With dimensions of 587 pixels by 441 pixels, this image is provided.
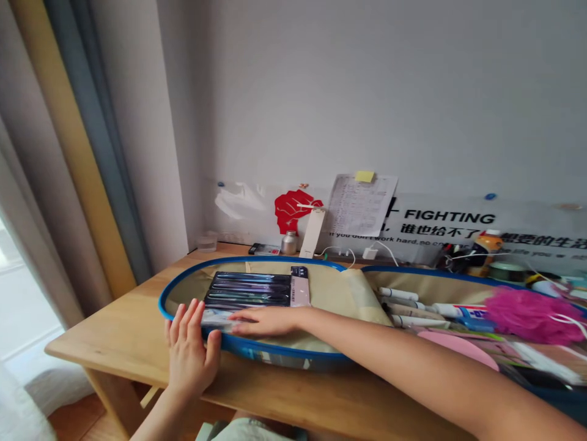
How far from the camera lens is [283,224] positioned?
0.83m

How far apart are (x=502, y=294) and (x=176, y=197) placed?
95.4 centimetres

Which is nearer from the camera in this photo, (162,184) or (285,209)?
(162,184)

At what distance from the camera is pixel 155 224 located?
675mm

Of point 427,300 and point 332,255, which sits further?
point 332,255

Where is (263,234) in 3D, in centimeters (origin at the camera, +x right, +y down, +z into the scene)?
(-15.4, 9.4, 95.1)

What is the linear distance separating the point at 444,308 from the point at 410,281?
0.315 ft

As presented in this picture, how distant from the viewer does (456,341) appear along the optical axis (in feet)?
1.22

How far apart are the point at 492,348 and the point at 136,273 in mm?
1018

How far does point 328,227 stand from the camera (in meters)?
0.82

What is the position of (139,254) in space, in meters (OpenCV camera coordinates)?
(-0.607, 0.177, 0.686)

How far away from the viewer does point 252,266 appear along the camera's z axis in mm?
545

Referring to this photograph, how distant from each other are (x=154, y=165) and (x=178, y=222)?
264 millimetres

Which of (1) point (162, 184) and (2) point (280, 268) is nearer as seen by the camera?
(2) point (280, 268)

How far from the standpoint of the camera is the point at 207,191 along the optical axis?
0.83 meters

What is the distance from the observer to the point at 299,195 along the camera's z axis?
777mm

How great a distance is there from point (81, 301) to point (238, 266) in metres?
0.54

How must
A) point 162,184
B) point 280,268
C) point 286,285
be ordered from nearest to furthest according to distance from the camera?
point 286,285 < point 280,268 < point 162,184

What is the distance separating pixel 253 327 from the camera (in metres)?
0.30

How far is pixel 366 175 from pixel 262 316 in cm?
65.1

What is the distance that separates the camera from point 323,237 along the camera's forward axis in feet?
2.80

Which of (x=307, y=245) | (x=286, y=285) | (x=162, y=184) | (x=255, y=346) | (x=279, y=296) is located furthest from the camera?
(x=307, y=245)

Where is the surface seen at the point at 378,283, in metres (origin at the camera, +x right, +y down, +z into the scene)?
(0.231, 0.232, 0.561)
